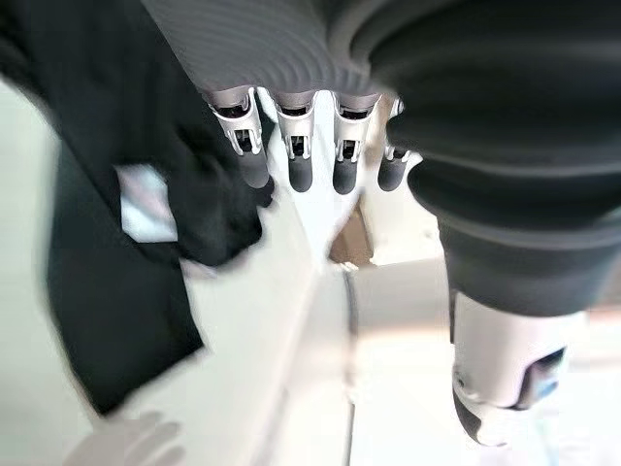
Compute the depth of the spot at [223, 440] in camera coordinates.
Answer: 15.4 in
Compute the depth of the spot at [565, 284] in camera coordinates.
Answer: 2.5 in
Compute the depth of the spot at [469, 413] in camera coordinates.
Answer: 3.9 in
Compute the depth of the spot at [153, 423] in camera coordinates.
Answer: 12.3 in
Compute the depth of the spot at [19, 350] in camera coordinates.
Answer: 8.9 in
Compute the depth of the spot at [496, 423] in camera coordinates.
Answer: 3.7 in
